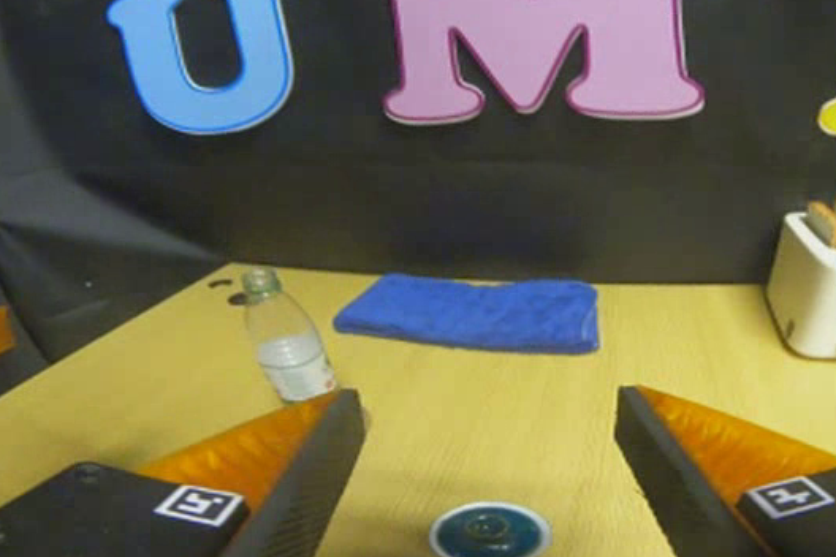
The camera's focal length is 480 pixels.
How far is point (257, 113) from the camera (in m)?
0.565
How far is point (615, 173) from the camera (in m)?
0.563
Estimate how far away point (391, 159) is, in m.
0.593
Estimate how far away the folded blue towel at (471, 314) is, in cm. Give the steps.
Actual span ≈ 35.7 cm
Opposite edges: (341, 311), (597, 318)
Span in the image = sqrt((597 - 341)^2 + (318 - 311)^2) = 256 px
Distance = focal length * actual span / span in the image = 480 * 35.7 / 256 = 66.9 cm
